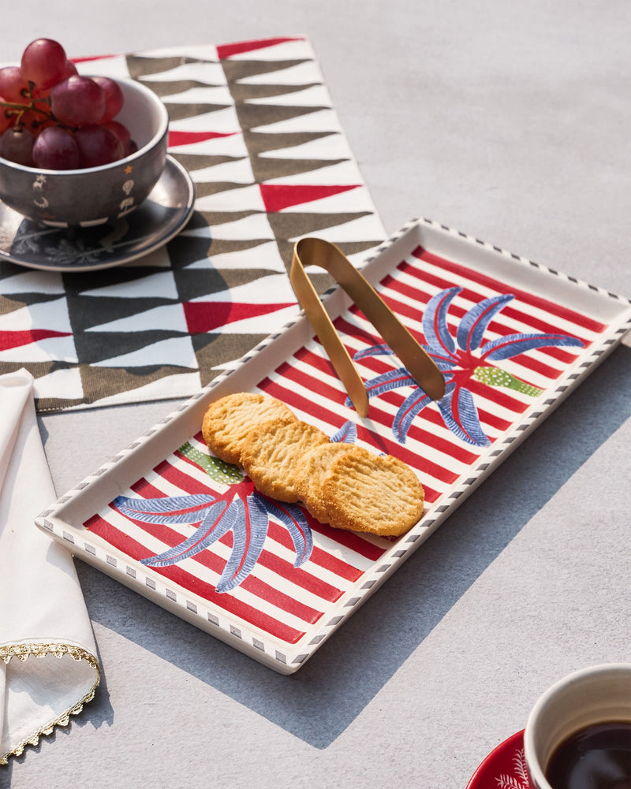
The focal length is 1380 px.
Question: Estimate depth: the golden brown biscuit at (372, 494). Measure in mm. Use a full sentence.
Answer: The golden brown biscuit at (372, 494) appears at a camera distance of 646 mm.

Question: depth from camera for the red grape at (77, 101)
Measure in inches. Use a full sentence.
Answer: From the viewpoint of this photo, the red grape at (77, 101) is 30.0 in away.

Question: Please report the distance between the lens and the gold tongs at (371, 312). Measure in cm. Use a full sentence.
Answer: The gold tongs at (371, 312) has a depth from the camera of 75.7 cm.

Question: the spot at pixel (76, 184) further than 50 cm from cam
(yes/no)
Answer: Yes.

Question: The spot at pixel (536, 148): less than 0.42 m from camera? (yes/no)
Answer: No.

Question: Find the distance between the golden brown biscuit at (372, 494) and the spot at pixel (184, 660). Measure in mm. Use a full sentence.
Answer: Measured in 3D, the distance from the golden brown biscuit at (372, 494) to the spot at pixel (184, 660) is 116 mm.

